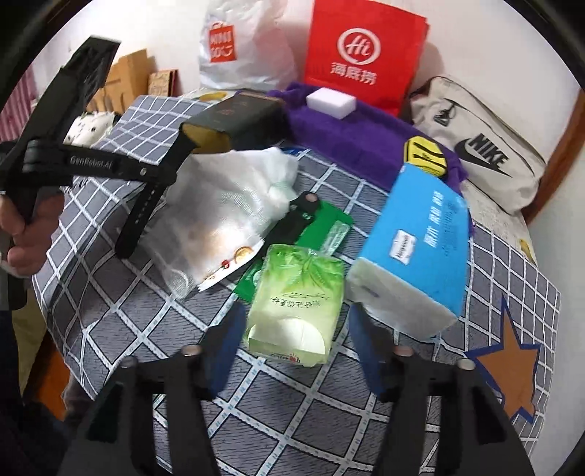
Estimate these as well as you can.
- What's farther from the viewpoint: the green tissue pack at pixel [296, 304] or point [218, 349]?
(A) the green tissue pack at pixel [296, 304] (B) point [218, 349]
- A
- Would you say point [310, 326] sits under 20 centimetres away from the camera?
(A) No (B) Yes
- B
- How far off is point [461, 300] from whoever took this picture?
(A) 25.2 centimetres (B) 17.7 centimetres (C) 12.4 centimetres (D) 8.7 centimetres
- C
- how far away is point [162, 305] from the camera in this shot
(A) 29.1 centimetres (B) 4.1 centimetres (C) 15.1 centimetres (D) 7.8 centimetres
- C
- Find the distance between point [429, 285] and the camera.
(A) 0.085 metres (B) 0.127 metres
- B
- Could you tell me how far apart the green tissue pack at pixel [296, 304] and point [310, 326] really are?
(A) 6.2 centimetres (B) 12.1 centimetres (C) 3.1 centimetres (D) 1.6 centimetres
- D
